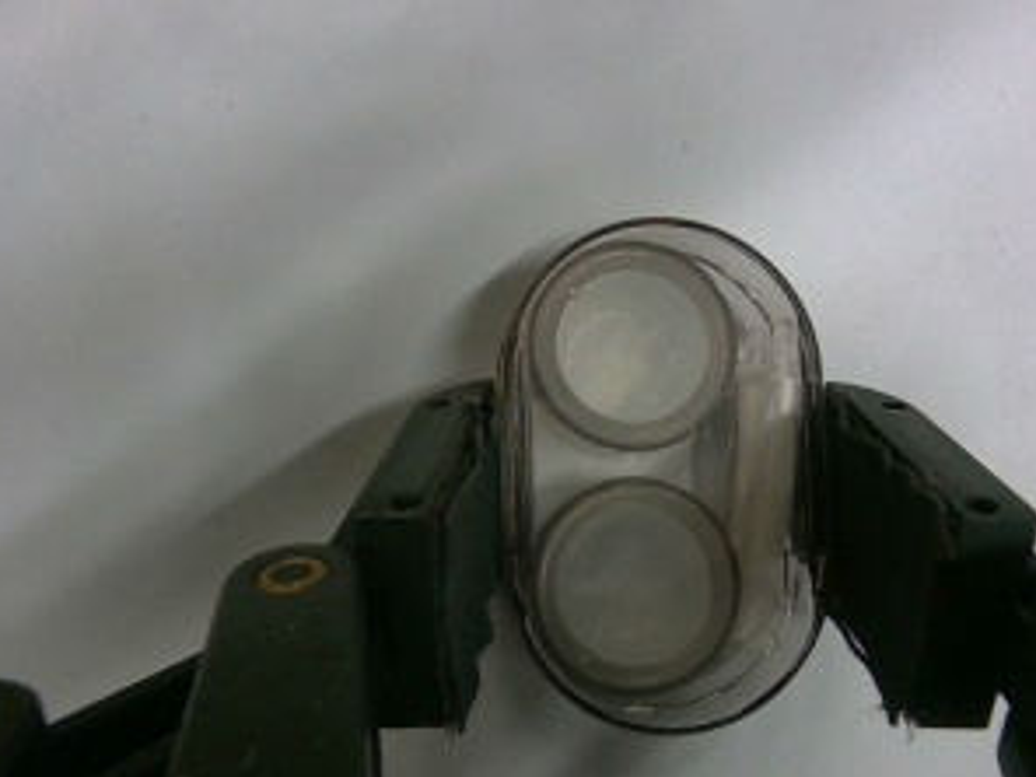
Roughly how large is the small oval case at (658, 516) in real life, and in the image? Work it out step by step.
Physical size ≈ 5.8 cm
Opposite edges: (658, 222), (658, 729)
Size in the image = 729 - 222 = 507 px
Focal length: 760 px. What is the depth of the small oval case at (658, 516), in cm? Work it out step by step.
Distance = focal length × physical size / size in the image = 760 × 5.8 / 507 = 8.7 cm
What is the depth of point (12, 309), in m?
0.103
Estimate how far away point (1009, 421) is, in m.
0.118
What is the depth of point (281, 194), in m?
0.108
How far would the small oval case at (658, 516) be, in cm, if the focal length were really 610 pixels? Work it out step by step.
Distance = focal length × physical size / size in the image = 610 × 5.8 / 507 = 7.0 cm
